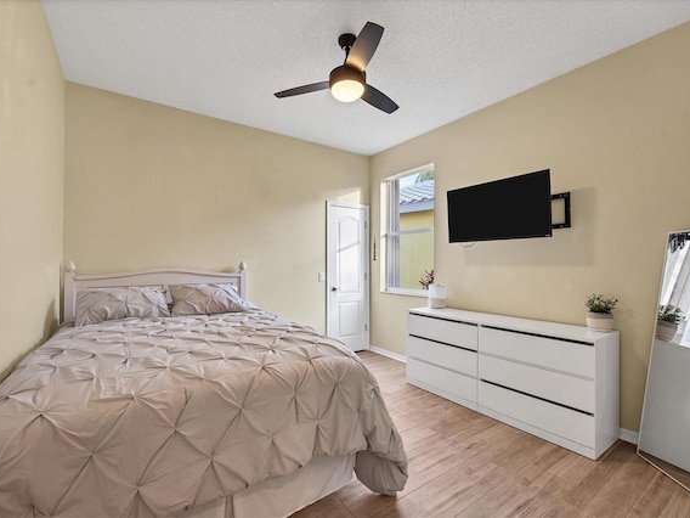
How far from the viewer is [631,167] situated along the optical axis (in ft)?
8.09

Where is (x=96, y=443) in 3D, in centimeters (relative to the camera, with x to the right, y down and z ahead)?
(-81, 60, 106)

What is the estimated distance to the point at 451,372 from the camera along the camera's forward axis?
10.0 feet

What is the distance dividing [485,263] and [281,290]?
226 centimetres

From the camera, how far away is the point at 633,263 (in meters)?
2.44

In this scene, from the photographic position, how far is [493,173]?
3.29 meters

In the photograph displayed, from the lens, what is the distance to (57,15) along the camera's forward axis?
2044 millimetres

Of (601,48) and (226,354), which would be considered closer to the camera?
(226,354)

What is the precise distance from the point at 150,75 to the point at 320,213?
226 centimetres

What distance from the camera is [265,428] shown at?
1.40 meters

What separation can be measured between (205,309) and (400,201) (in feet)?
9.52

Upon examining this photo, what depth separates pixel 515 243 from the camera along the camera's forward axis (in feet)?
10.2

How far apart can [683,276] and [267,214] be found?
353 centimetres

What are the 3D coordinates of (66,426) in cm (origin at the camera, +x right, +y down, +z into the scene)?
(-89, 53, 103)

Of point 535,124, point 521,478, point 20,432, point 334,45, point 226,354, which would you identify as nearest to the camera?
point 20,432

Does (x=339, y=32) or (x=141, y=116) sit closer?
(x=339, y=32)

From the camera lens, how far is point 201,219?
135 inches

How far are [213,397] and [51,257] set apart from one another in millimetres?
2041

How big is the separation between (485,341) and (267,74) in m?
2.82

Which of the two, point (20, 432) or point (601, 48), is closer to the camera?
point (20, 432)

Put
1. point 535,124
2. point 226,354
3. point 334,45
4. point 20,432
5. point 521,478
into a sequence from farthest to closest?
point 535,124, point 334,45, point 521,478, point 226,354, point 20,432

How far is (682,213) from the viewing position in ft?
7.41

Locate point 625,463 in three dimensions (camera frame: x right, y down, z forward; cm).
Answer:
(175, 128, 217)
